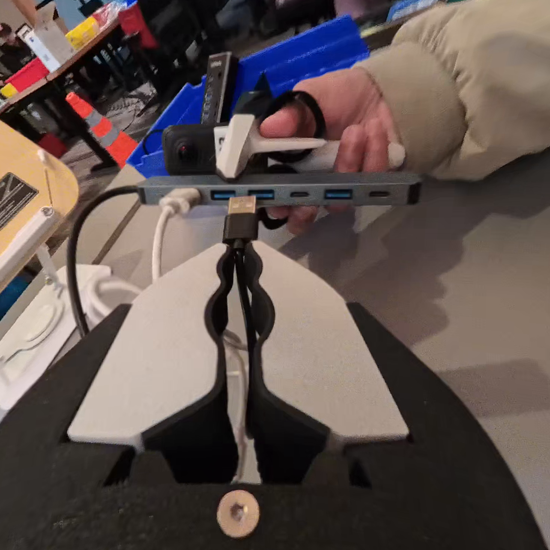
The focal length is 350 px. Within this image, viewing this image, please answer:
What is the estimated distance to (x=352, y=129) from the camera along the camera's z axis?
0.803ft

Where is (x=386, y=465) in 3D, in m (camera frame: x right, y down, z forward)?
(0.018, 0.032, 0.061)

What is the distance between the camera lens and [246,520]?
5.1 centimetres

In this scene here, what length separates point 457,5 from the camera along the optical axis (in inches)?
10.90

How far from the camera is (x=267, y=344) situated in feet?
0.270

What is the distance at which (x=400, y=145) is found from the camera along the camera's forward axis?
0.274 meters

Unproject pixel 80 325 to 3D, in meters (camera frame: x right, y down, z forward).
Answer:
(-0.123, 0.031, 0.204)

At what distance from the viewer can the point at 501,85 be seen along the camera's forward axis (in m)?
0.262

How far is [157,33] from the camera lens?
249.6 centimetres

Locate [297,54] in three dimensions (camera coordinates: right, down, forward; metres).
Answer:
(0.028, -0.312, 0.491)

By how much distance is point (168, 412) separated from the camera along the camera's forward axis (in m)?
0.065

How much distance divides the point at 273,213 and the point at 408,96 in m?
0.137

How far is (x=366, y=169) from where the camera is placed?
255mm
